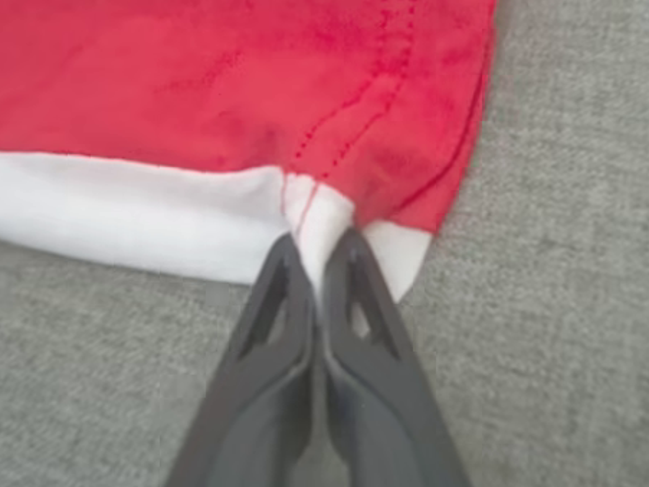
**Question:** Camera-to-spot at pixel (144,163) range? I need it in m. Number only.
**Answer:** 0.124

**Question:** I'm trying to tell which is farther from the camera, the spot at pixel (184,277) or the spot at pixel (513,339).
**Answer:** spot at pixel (184,277)

**Question:** How much more distant than the spot at pixel (525,334) is the spot at pixel (180,219)? I need it in m. Number only.
**Answer:** 0.022

**Question:** Distance of the spot at pixel (525,334) relative to the spot at pixel (134,309)? I need it in m. Number only.
**Answer:** 0.060

**Question:** quick q: the spot at pixel (134,309) under 0.05 m from the cam? (yes/no)
**Answer:** no

